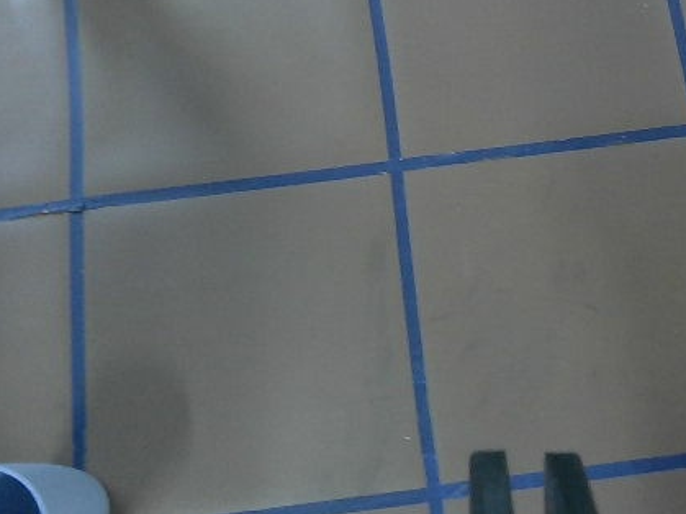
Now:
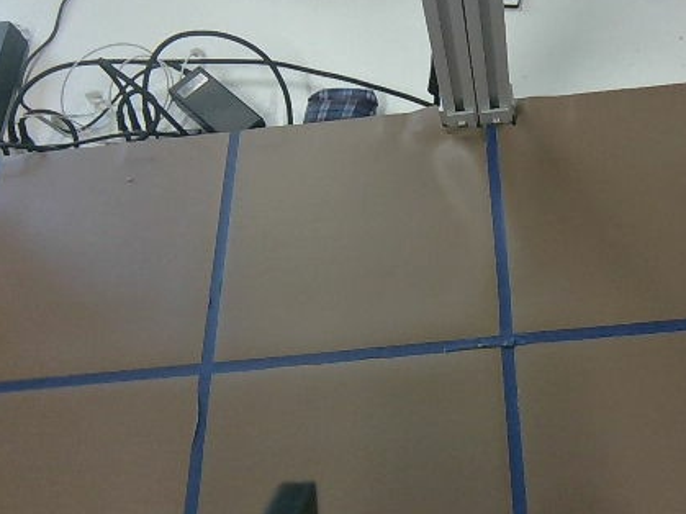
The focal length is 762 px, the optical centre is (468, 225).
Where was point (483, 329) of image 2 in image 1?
[52, 193]
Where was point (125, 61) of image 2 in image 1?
out of view
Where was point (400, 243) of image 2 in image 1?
out of view
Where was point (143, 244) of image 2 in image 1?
out of view
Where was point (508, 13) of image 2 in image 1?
out of view
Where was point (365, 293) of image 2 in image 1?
out of view
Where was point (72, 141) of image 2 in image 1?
out of view
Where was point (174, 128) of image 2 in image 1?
out of view
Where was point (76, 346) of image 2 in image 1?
out of view
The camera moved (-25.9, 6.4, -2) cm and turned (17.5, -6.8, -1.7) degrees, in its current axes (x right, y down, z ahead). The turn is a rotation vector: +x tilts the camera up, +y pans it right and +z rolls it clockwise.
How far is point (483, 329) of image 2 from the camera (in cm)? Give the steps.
Match in image 1: (52, 193)
Lens distortion: small
Corrected for the turn = (52, 193) rotated by (-17.5, 6.8, 1.7) degrees = (150, 415)
Parallax in x = 150 − 483 = -333 px
Pixels from centre = 150 − 468 = -318 px
Depth = (focal length × move right − pixels from centre × move ahead) ÷ parallax = (762 × (-25.9) − (-318) × (-2)) ÷ (-333) = (-19735.8 − 636) ÷ (-333) = -20371.8 ÷ (-333) = 61.2 cm
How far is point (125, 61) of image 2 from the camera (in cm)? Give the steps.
Match in image 1: out of view, so can't triangulate
Estimated depth ≈ 87.6 cm
